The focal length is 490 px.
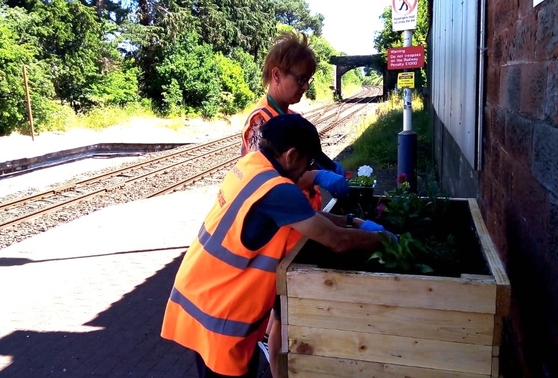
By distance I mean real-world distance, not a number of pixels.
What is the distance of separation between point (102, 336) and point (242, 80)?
31.7 meters

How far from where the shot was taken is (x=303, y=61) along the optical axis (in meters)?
2.84

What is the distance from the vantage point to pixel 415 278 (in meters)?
1.63

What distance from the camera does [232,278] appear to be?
200 centimetres

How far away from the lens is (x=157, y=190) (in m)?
11.6

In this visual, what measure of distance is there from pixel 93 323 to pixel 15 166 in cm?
1253

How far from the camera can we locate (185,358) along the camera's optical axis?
4.03 meters

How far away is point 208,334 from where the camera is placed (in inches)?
80.7

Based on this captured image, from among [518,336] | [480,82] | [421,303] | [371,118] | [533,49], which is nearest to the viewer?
[421,303]

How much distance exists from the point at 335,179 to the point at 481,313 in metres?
0.95

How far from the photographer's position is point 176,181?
12461 millimetres

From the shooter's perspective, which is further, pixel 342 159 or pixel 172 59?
pixel 172 59

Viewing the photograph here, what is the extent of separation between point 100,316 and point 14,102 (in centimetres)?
2172

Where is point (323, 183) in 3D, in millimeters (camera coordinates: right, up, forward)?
(217, 26, 2371)

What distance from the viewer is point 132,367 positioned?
12.8 feet

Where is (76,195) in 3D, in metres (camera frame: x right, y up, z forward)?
(-4.67, -0.15, 11.24)

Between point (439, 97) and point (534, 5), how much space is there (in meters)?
7.17

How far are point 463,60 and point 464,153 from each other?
2.87ft

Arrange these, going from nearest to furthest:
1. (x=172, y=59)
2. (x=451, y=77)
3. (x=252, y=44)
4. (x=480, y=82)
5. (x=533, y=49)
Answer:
(x=533, y=49) → (x=480, y=82) → (x=451, y=77) → (x=172, y=59) → (x=252, y=44)

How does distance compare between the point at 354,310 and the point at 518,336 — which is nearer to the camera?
the point at 354,310

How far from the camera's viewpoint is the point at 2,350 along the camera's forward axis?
4.35 metres

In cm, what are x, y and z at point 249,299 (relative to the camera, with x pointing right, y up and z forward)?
(-13, -46, 203)
